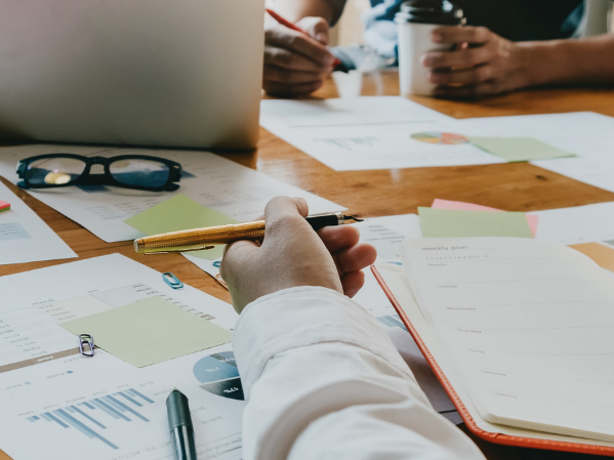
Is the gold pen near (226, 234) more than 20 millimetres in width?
no
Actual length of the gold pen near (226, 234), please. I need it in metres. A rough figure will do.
The estimated length of the gold pen near (226, 234) is 0.14 metres.
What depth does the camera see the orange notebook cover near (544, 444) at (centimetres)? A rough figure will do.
Seen from the camera, the orange notebook cover near (544, 444) lies at a depth of 50 centimetres.
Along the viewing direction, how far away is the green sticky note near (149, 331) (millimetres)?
Relative to the camera, the green sticky note near (149, 331) sits at a depth of 619 millimetres.
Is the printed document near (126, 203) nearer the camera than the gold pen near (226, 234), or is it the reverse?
Measured from the camera, the closer of the printed document near (126, 203) and the gold pen near (226, 234) is the gold pen.
